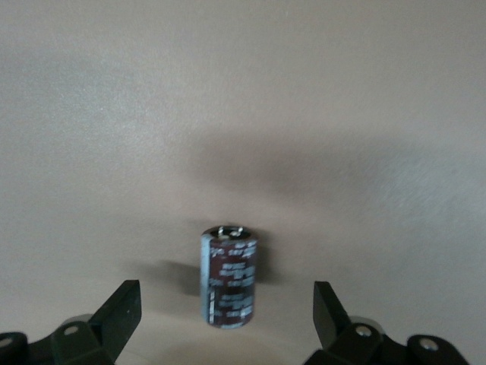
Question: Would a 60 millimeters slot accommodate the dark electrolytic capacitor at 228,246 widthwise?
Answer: Yes.

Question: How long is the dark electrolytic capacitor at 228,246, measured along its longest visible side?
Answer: ~52 millimeters.

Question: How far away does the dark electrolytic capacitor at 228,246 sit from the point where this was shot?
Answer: ~143 millimeters.

